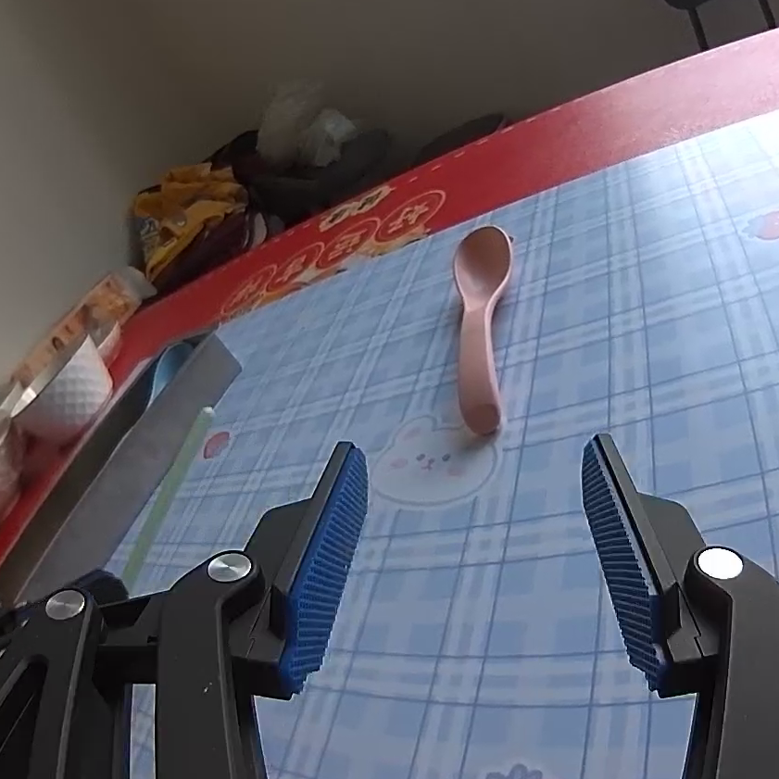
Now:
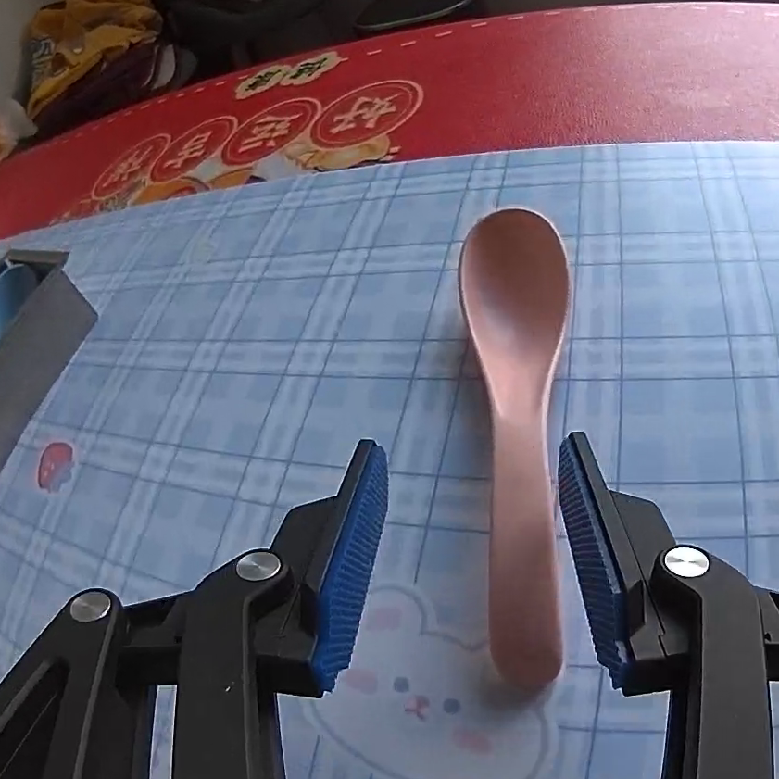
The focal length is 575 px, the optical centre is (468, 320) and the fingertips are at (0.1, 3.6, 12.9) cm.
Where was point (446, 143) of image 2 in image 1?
[463, 214]
